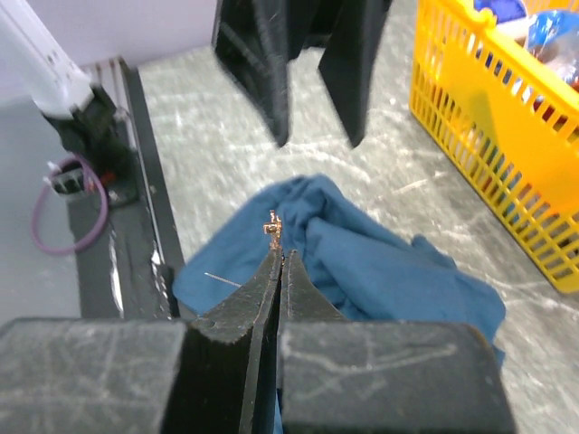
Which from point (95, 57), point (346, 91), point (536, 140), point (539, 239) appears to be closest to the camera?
point (346, 91)

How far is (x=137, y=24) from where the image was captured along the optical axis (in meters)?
0.726

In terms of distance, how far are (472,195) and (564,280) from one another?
0.549 feet

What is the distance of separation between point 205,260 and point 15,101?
1.889ft

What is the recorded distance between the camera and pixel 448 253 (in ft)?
1.632

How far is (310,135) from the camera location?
62.5 cm

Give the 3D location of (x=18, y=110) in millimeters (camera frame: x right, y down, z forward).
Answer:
(-556, -209, 704)

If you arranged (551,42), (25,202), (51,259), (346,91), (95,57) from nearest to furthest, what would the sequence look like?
(346,91) < (551,42) < (51,259) < (25,202) < (95,57)

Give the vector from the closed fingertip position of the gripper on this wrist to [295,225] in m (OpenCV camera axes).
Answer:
(0.004, -0.004, 0.344)

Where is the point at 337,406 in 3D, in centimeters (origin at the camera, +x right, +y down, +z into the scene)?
(0.3, 1.6, 2.9)

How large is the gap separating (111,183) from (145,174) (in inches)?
2.13

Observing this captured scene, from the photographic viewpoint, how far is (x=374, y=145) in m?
0.606

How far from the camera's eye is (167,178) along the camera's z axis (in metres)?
0.598

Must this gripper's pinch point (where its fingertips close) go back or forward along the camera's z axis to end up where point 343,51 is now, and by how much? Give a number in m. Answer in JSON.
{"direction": "forward", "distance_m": 0.072}

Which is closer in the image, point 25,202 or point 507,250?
point 507,250

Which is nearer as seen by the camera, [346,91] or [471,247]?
[346,91]

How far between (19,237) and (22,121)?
27.6 centimetres

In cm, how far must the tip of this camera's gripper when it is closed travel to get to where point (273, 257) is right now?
1.7

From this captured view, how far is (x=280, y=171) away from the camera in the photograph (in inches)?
23.19

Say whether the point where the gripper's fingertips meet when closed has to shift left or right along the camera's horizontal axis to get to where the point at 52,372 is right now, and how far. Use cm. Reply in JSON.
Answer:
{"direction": "left", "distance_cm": 1.6}

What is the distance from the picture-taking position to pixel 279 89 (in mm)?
188

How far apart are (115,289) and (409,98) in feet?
1.838

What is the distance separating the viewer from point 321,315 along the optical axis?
0.080 m

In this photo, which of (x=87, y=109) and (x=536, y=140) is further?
(x=87, y=109)

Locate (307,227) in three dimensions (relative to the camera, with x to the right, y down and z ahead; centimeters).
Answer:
(1.5, 1.7, 49.2)

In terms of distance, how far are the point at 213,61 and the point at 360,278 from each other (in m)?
0.582

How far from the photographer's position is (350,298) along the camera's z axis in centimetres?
41.3
